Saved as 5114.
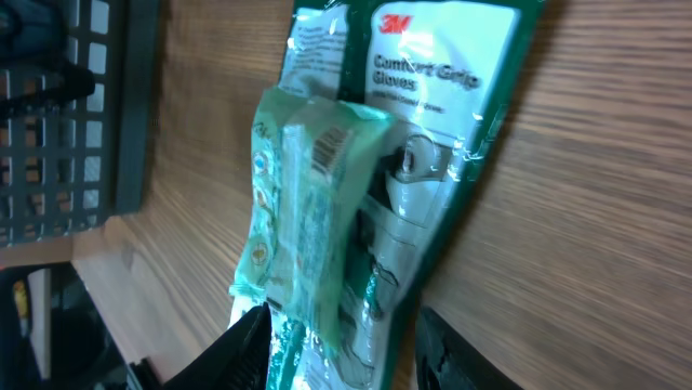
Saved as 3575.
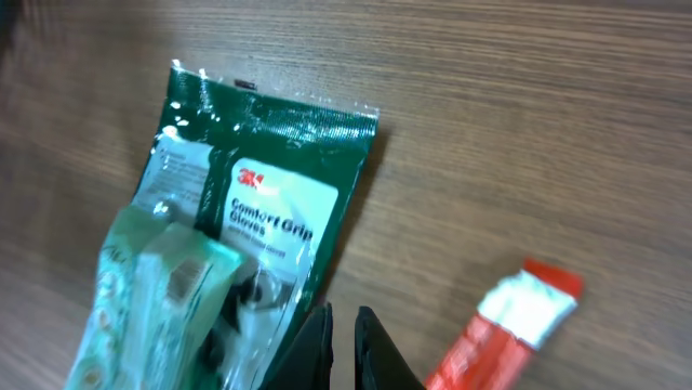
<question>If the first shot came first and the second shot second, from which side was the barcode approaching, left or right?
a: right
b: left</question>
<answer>a</answer>
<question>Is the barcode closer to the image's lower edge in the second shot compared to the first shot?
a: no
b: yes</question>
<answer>b</answer>
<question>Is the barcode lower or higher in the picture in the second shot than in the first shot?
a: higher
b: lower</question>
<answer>b</answer>
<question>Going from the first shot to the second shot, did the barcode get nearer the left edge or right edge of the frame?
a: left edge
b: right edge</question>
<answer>a</answer>
